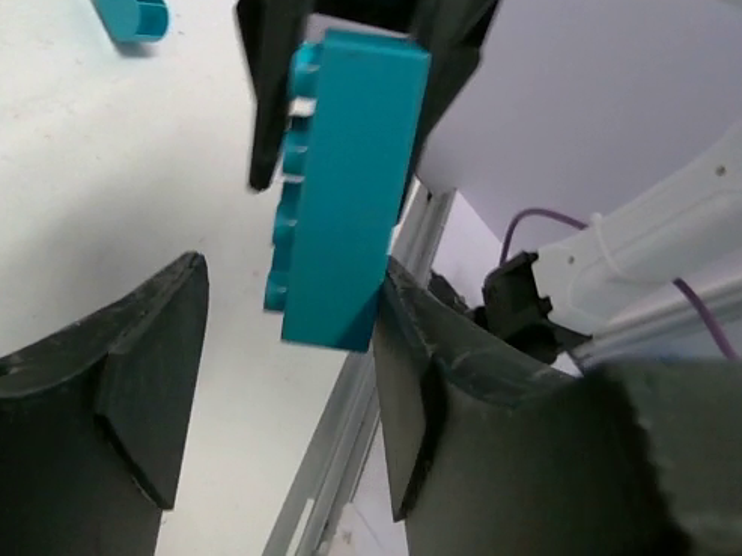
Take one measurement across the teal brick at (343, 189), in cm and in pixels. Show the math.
Real size: about 2.4 cm
Opposite edges: (284, 180), (400, 198)
Size in the image = sqrt((400 - 284)^2 + (198 - 180)^2) = 117 px
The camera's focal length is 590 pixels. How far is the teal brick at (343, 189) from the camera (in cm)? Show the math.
Depth = focal length * real size / size in the image = 590 * 2.4 / 117 = 12.1 cm
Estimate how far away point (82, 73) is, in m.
0.432
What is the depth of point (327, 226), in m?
0.117
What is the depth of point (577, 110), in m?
0.702
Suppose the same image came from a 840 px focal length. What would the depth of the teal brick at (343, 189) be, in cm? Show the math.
Depth = focal length * real size / size in the image = 840 * 2.4 / 117 = 17.2 cm
